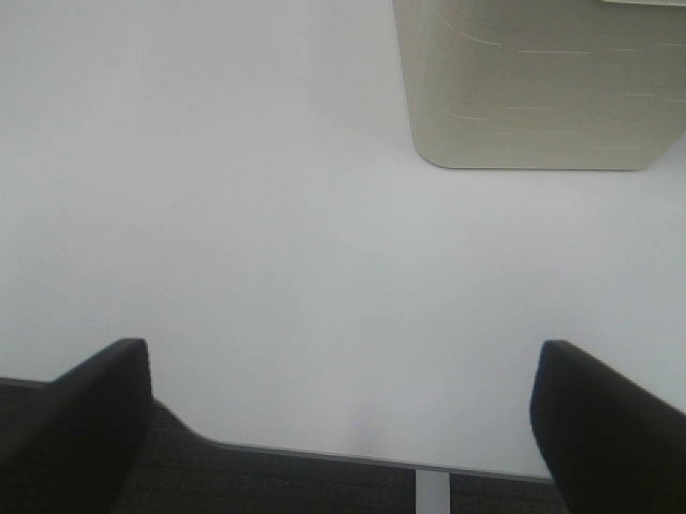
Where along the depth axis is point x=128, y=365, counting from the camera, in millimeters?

107 millimeters

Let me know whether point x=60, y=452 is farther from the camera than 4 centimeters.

yes

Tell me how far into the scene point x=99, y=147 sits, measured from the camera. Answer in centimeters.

43.1 centimeters

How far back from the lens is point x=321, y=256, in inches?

15.3 inches

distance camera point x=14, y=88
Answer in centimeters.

46.3 centimeters

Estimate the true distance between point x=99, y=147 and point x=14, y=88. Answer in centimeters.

10.8 centimeters

